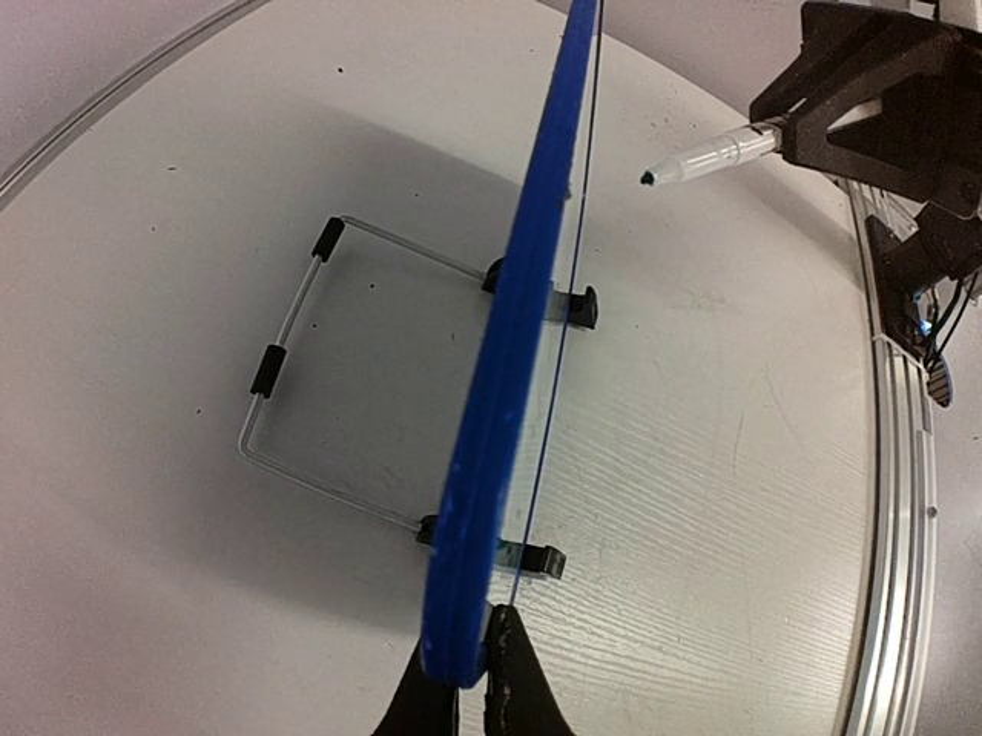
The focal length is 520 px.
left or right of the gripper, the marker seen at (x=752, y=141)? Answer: I'm going with right.
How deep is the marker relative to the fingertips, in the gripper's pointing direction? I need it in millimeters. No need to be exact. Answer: Looks like 76 mm.
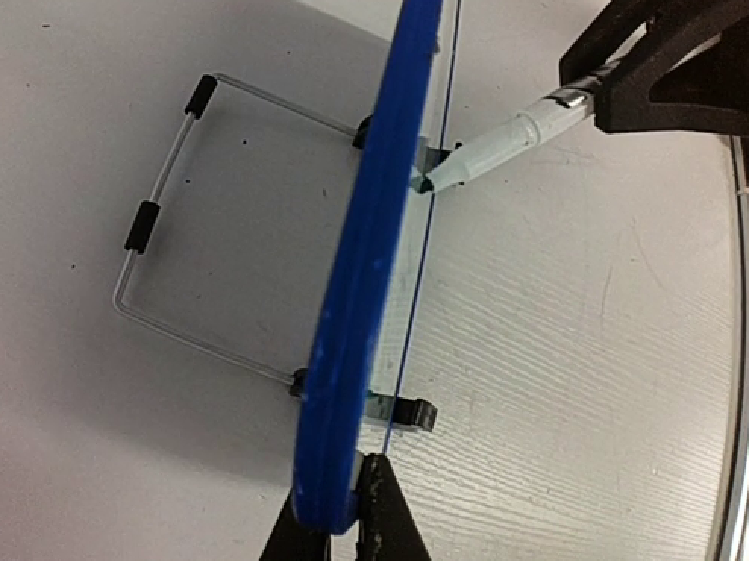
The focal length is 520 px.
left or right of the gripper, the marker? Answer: I'm going with right.
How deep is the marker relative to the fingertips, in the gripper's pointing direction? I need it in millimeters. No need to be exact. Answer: Looks like 54 mm.
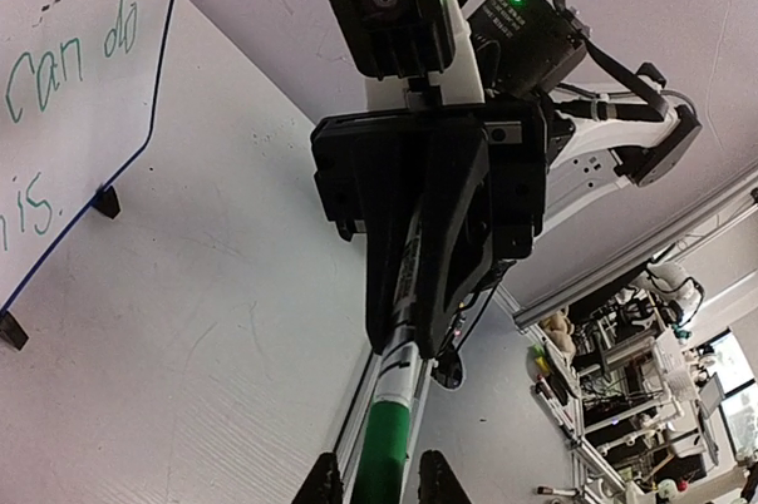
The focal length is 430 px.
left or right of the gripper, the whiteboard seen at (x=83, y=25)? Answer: I'm going with left.
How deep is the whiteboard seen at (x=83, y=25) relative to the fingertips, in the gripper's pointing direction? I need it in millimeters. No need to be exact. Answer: Looks like 178 mm.
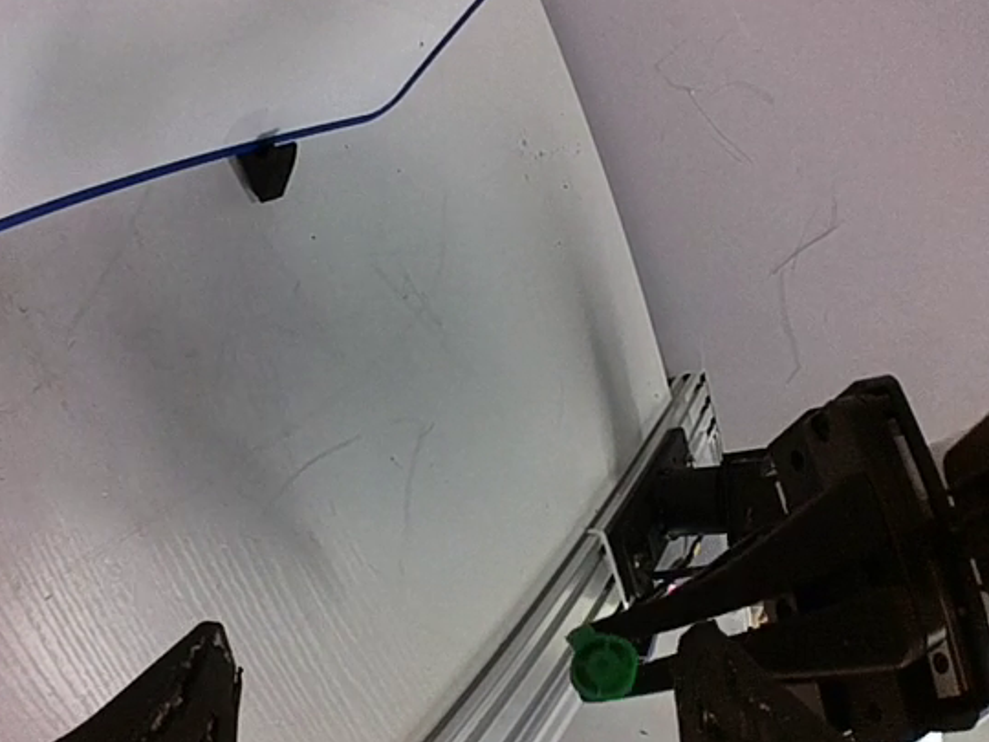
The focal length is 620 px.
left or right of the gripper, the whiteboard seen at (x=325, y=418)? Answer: I'm going with left.
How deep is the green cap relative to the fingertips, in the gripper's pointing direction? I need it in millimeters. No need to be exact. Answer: Looks like 18 mm.
